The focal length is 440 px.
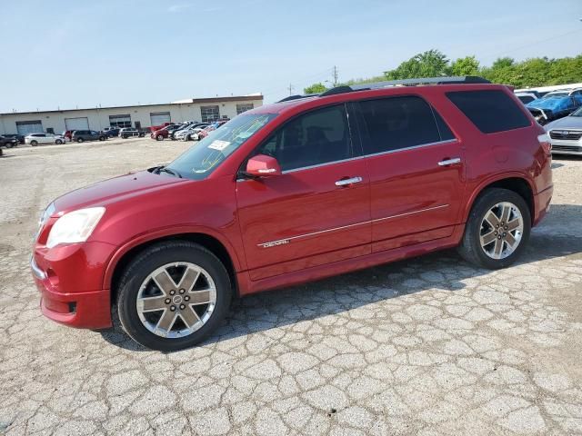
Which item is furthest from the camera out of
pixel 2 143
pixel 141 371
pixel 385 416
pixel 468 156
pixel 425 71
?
pixel 425 71

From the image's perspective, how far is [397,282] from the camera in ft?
14.1

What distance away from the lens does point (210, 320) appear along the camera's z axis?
3.39 metres

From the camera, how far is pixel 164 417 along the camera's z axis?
2.60 m

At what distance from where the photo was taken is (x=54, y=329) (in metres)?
3.82

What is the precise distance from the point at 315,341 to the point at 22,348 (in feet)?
7.64

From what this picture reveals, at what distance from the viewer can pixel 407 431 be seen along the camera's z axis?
235cm

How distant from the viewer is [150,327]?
3.24m

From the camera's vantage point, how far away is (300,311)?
3.85 metres

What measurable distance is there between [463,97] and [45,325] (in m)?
4.44

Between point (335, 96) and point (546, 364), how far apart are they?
2575 millimetres

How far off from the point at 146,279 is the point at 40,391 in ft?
3.21

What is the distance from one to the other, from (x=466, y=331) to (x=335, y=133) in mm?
1873

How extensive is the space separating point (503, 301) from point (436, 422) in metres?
1.74

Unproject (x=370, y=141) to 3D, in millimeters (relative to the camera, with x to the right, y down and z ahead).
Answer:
(685, -661, 3816)

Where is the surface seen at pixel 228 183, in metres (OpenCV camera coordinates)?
(-0.47, -0.27, 3.37)

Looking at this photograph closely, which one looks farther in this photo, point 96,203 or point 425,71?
point 425,71

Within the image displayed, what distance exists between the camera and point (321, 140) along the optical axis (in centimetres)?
371

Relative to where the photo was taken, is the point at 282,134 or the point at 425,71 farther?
the point at 425,71

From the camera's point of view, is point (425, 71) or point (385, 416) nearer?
point (385, 416)

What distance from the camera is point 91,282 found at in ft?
10.1

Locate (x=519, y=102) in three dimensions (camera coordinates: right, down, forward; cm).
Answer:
(237, -120, 461)

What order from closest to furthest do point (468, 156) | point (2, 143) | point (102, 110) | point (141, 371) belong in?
point (141, 371)
point (468, 156)
point (2, 143)
point (102, 110)
